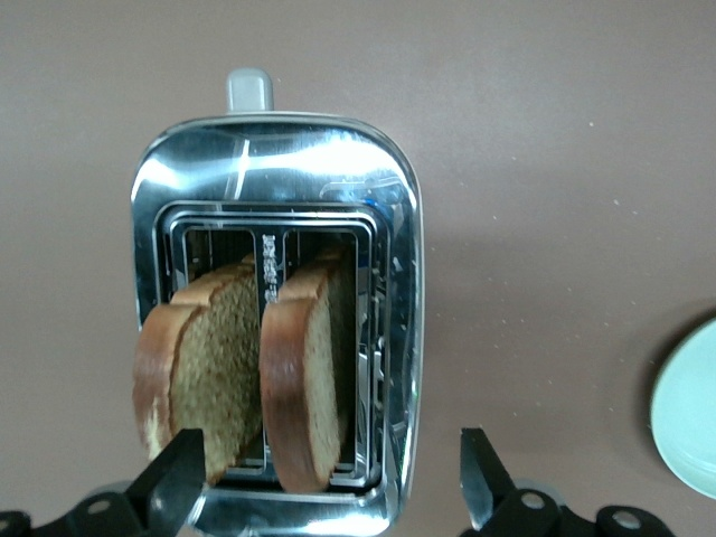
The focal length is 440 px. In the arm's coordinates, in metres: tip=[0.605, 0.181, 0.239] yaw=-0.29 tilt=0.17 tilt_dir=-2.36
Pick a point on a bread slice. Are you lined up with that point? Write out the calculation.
Bread slice: at (307, 355)
Where the gripper would land: (352, 360)
Offset right in the image: about -0.015 m
Offset up in the image: about 0.019 m
Image right, in the arm's axes = (cos(yaw), sin(yaw)) = (cos(-0.29), sin(-0.29)) = (0.958, -0.286)
Image up, in the arm's axes = (-sin(yaw), cos(yaw)) = (0.286, 0.958)
Move = offset right * image right + offset up * image up = -0.015 * (0.958, -0.286) + 0.019 * (0.286, 0.958) = (-0.009, 0.022) m
New position = tip + move = (0.605, 0.181) + (-0.009, 0.022) = (0.596, 0.203) m
Length of the move = sqrt((-0.009)^2 + 0.022^2) = 0.024 m
Lined up (within 0.02 m)? 0.024 >= 0.02, so no
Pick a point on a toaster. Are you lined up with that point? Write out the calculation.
Toaster: at (272, 185)
Where the gripper would land: (352, 360)
Offset right in the image: about -0.036 m
Offset up in the image: about 0.092 m
Image right, in the arm's axes = (cos(yaw), sin(yaw)) = (cos(-0.29), sin(-0.29)) = (0.958, -0.286)
Image up, in the arm's axes = (-sin(yaw), cos(yaw)) = (0.286, 0.958)
Move = offset right * image right + offset up * image up = -0.036 * (0.958, -0.286) + 0.092 * (0.286, 0.958) = (-0.008, 0.098) m
New position = tip + move = (0.605, 0.181) + (-0.008, 0.098) = (0.597, 0.279) m
Length of the move = sqrt((-0.008)^2 + 0.098^2) = 0.098 m
Lined up (within 0.02 m)? 0.098 >= 0.02, so no
